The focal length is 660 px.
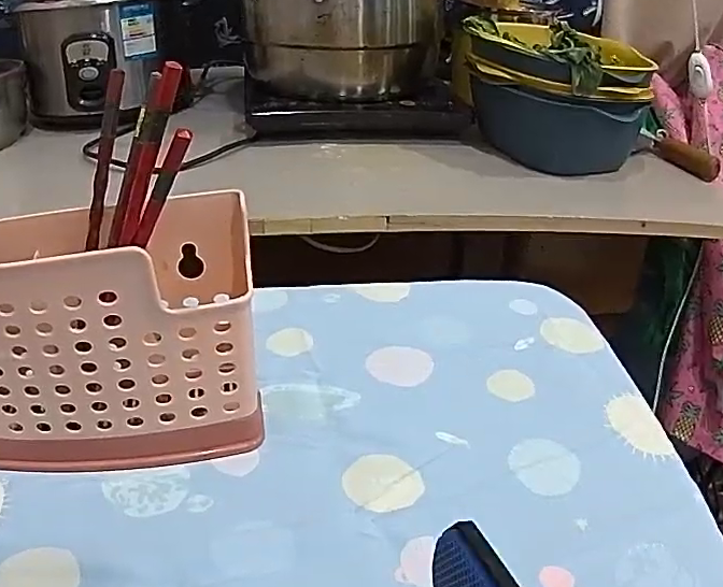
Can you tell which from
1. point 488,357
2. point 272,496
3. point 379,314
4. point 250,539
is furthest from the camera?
point 379,314

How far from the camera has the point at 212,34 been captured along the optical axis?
3.554 feet

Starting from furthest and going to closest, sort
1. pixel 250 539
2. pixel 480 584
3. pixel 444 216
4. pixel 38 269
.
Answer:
1. pixel 444 216
2. pixel 250 539
3. pixel 38 269
4. pixel 480 584

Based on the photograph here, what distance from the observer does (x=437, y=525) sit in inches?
13.89

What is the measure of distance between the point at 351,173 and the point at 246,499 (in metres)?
0.433

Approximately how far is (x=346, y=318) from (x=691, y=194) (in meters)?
0.514

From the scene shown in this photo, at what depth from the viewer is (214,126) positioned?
33.97 inches

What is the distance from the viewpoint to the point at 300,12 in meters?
0.731

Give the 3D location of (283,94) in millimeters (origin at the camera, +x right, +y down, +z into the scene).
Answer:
(-90, -252, 814)

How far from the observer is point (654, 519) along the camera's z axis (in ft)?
1.179

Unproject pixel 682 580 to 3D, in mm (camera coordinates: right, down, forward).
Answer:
(191, 150, 321)

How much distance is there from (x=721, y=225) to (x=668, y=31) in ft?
1.647

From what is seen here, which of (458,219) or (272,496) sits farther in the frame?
(458,219)

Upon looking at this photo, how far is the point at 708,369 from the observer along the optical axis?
835 millimetres

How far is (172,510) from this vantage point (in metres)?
0.352

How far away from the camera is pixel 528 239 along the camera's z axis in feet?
2.558

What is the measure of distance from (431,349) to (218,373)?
0.607ft

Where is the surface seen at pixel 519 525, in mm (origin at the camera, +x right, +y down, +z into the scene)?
(94, 126, 355)

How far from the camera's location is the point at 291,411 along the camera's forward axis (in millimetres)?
433

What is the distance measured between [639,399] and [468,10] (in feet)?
2.147

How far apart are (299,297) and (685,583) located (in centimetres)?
37.2

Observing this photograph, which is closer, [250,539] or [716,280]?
[250,539]

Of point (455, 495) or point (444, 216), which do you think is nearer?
point (455, 495)
